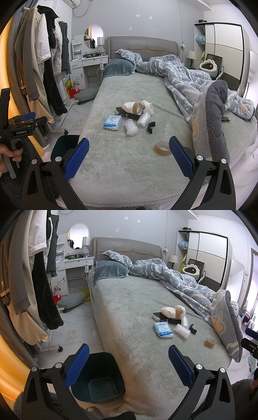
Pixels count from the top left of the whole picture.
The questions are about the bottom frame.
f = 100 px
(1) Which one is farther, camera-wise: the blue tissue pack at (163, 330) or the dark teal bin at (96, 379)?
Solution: dark teal bin
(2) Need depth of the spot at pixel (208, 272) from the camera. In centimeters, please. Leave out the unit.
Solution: 147.4
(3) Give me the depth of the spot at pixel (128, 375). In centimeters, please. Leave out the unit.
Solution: 28.1
